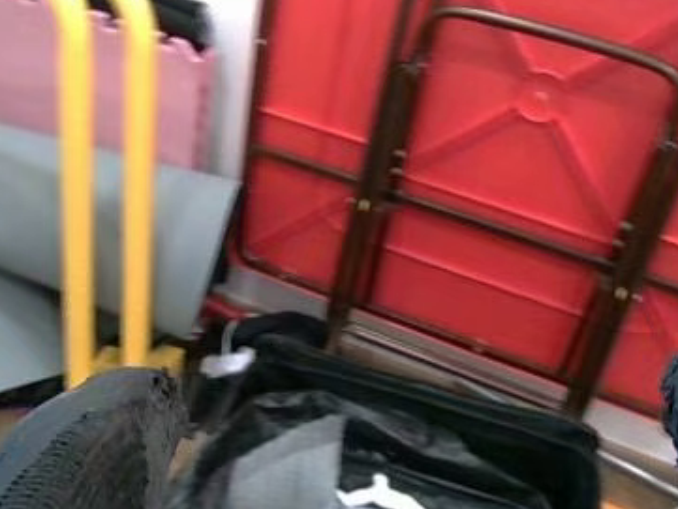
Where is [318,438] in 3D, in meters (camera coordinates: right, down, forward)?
(-0.024, 0.215, 0.892)

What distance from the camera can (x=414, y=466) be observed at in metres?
0.924

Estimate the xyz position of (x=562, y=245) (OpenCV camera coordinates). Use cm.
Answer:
(32.0, -1.4, 109.3)

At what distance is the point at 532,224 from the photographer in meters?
1.102

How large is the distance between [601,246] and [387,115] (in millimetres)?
355

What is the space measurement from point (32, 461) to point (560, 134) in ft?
3.397

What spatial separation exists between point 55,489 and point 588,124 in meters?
1.033

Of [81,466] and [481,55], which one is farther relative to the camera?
[481,55]

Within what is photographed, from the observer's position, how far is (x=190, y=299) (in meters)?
1.143

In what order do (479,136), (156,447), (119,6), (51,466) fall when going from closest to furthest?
1. (51,466)
2. (156,447)
3. (119,6)
4. (479,136)

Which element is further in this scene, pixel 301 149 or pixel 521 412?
pixel 301 149

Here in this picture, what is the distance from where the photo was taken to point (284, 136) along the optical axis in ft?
3.901

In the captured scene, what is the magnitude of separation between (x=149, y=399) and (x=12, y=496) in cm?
2.4

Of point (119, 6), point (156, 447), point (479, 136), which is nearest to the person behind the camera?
point (156, 447)

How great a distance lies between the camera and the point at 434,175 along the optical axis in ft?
3.696

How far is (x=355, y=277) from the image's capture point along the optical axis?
1.192 meters

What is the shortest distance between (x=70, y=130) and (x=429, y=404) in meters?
0.561

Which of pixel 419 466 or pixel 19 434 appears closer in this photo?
pixel 19 434

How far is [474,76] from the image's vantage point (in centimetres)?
104.6

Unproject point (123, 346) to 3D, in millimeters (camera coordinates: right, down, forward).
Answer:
(-327, 139, 1157)

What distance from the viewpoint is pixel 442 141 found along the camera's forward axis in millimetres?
1101

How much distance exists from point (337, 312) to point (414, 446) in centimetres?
35.0

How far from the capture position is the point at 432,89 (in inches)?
42.27
